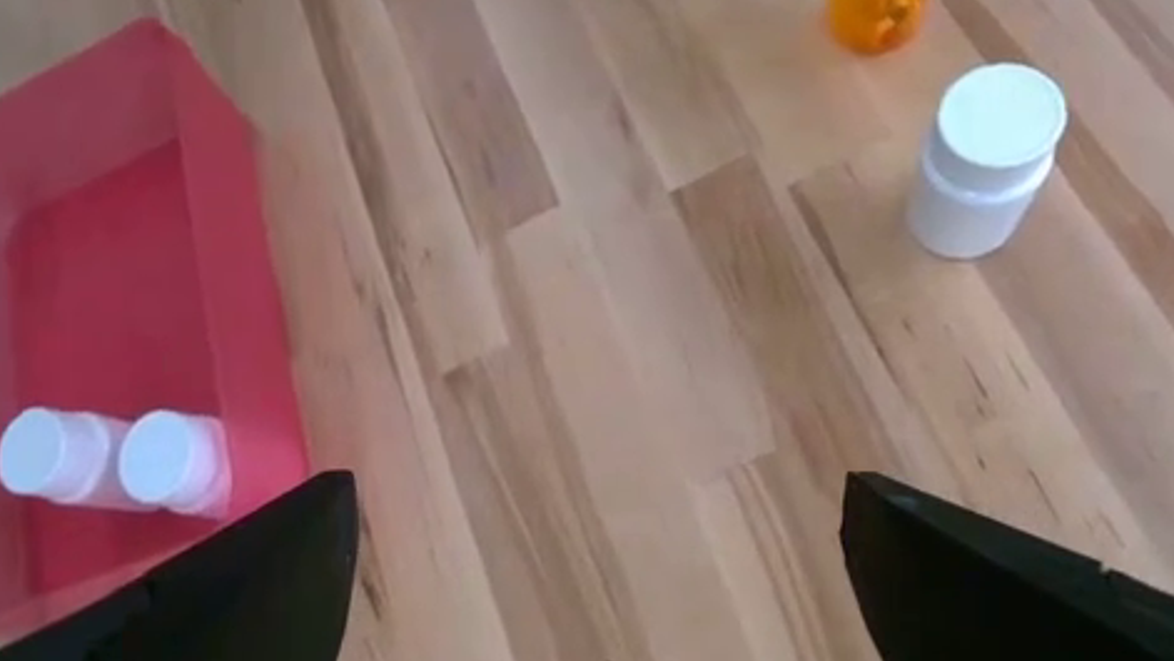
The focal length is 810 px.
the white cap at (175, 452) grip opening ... 1.6 inches
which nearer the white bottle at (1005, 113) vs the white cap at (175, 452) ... the white bottle
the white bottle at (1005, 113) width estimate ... 1.5 inches
